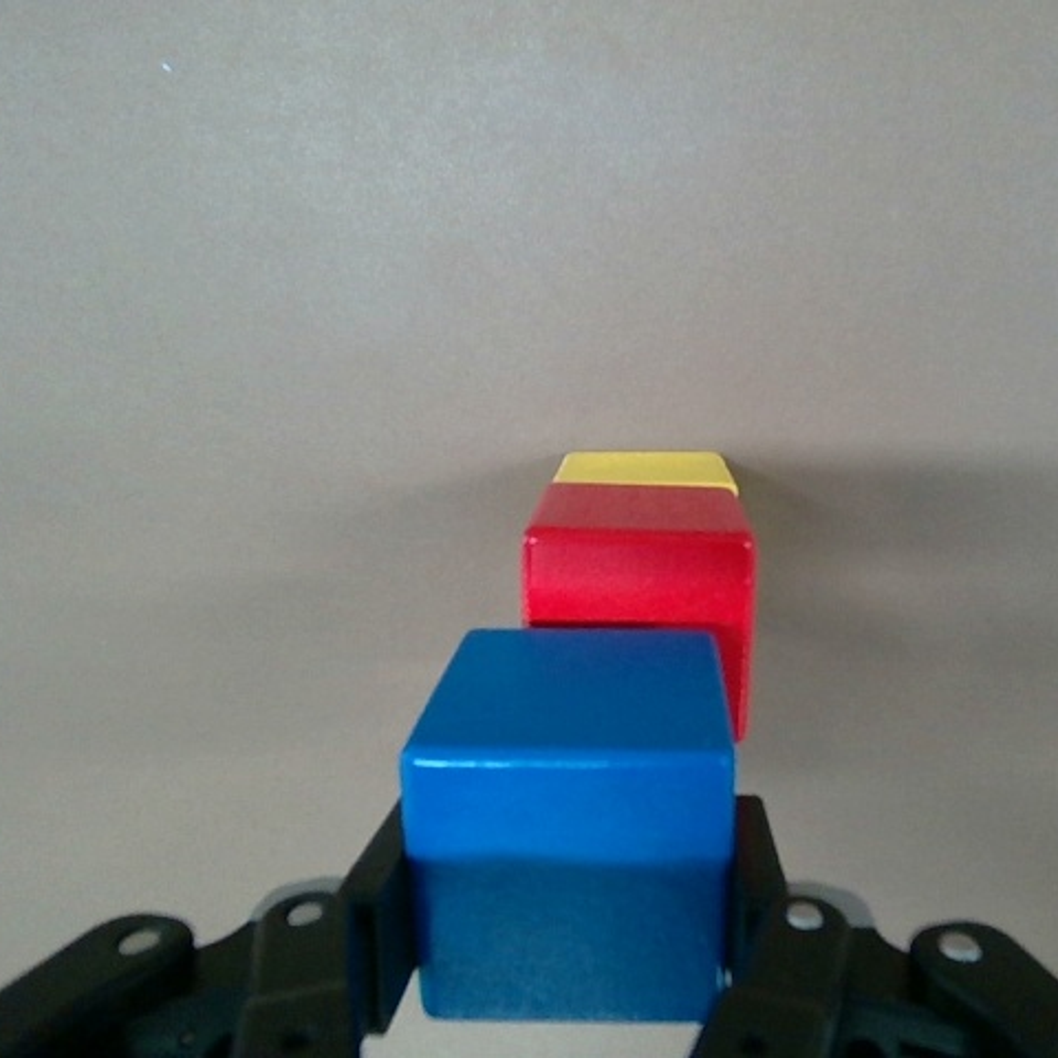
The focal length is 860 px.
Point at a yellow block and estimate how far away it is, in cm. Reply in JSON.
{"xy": [585, 468], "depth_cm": 24.2}
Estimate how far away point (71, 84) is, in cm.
24.3
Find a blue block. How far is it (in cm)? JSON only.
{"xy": [571, 750], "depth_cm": 12.4}
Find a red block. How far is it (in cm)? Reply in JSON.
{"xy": [620, 556], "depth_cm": 17.5}
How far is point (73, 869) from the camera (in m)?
0.312
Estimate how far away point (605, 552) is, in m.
0.175
